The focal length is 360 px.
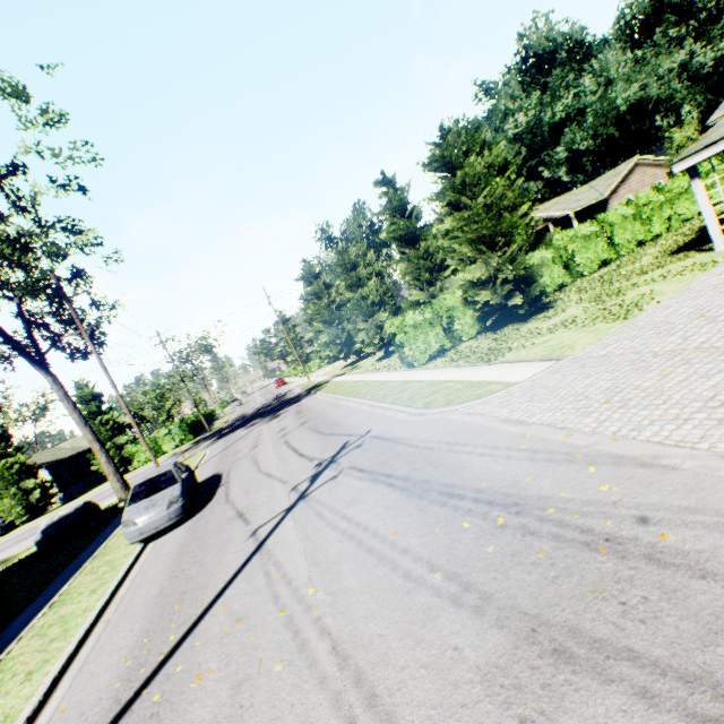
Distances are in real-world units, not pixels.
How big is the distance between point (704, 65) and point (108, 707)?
70815 mm

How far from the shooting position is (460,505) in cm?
548

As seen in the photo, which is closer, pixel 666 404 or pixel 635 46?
pixel 666 404

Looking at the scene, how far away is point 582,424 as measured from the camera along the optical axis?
239 inches

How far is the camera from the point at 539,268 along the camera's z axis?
16.8 metres

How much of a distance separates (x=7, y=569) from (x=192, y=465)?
905cm

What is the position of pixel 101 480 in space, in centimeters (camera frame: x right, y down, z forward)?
(-3212, 1456, 4459)

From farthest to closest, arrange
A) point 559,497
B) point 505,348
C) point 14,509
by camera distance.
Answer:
point 14,509 → point 505,348 → point 559,497

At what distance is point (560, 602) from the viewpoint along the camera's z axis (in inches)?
131

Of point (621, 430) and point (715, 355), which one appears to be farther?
point (715, 355)

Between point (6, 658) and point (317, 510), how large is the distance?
23.3 feet

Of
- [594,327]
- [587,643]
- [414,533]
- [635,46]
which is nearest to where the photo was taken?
[587,643]

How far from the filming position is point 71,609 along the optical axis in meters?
8.47

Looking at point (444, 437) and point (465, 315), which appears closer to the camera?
point (444, 437)

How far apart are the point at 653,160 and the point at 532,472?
156 feet

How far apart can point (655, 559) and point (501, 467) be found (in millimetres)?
2675

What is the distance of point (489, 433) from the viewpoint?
7.39 metres

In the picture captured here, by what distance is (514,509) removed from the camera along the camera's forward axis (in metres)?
4.84

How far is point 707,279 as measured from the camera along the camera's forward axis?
10562mm

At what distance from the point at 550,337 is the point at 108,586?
47.9ft

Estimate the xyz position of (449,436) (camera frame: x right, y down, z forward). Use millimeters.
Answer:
(1990, 1682, 8219)

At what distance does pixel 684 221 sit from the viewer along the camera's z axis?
24.7 meters

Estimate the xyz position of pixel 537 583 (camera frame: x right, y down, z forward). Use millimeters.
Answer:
(1765, 2219, 3633)
